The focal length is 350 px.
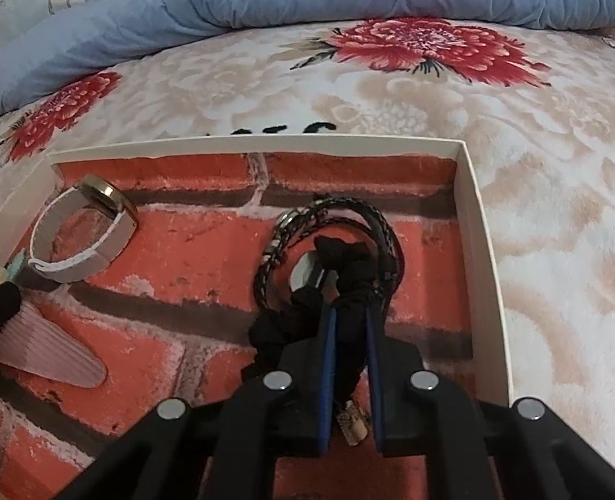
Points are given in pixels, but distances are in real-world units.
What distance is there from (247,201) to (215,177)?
0.032m

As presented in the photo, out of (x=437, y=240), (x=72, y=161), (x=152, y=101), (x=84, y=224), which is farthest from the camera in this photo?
(x=152, y=101)

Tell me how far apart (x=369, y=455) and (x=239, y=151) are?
177mm

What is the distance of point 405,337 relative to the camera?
0.459ft

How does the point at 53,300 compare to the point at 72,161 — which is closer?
the point at 53,300

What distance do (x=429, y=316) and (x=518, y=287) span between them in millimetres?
45

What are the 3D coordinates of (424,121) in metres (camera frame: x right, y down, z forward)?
(0.083, -0.092, 0.228)

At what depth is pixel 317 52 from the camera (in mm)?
366

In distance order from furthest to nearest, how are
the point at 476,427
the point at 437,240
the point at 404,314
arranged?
the point at 437,240 → the point at 404,314 → the point at 476,427

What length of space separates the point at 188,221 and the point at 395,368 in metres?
0.160

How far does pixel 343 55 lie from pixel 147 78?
27.3 centimetres

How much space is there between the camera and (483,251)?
0.426ft

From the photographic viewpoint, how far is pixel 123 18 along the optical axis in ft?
1.478

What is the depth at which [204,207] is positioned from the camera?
8.21 inches

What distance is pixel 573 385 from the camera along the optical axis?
105mm

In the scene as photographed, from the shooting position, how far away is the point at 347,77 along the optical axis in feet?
0.944

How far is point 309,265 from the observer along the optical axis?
149mm

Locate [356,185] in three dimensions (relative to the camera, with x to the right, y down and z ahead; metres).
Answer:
(0.028, -0.038, 0.199)

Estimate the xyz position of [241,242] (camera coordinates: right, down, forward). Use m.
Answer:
(-0.036, -0.004, 0.187)

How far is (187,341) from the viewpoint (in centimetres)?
15.3

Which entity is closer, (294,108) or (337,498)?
(337,498)

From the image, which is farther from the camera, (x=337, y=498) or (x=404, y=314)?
(x=404, y=314)

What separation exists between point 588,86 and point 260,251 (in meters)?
0.383
